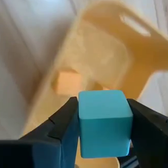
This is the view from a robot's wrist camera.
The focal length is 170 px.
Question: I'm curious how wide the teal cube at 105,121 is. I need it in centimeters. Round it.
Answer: 3 centimeters

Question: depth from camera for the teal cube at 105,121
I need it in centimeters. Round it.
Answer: 9 centimeters

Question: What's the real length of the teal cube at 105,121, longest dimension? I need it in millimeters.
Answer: 41 millimeters

